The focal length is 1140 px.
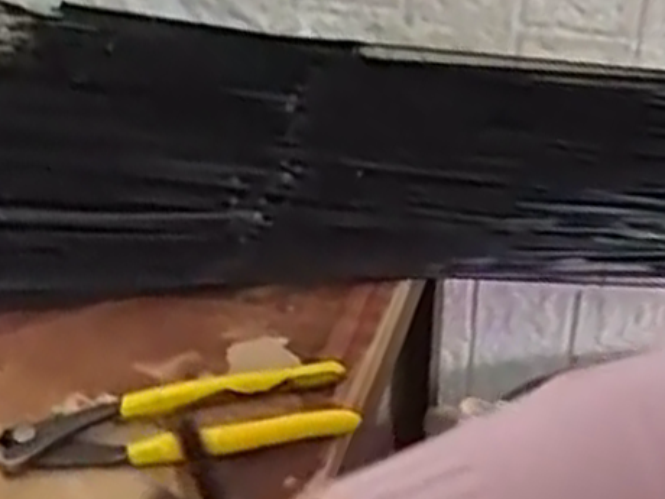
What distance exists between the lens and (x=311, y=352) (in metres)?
0.607

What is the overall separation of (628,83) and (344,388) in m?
0.289

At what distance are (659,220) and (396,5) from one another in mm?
217

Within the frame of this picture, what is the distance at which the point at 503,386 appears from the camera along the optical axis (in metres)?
0.895

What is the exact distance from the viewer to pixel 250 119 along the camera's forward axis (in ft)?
2.333

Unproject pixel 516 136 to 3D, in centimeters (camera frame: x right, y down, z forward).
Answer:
(11.5, -7.0, 70.3)

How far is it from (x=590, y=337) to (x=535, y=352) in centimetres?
5.8

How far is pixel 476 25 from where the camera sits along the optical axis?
28.23 inches

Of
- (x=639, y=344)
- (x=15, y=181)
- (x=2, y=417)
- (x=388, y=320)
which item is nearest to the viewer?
(x=2, y=417)

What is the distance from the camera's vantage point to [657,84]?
2.326 ft

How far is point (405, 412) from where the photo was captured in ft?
2.552

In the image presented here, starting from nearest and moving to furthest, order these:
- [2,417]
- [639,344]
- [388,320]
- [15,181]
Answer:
[2,417] < [388,320] < [15,181] < [639,344]

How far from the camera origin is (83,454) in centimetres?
54.0

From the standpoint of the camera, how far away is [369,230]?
664mm

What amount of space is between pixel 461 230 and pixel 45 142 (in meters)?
0.259

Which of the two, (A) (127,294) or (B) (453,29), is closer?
(A) (127,294)

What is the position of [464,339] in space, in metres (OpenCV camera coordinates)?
(0.100, 0.068, 0.852)

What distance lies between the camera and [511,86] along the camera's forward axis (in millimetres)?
722

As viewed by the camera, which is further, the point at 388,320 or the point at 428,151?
the point at 428,151

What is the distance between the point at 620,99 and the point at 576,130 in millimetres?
44

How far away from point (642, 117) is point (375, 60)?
0.181m

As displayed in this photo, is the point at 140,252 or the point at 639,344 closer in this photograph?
the point at 140,252

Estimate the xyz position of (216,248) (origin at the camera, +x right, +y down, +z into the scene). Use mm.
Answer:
(-65, -1, 650)
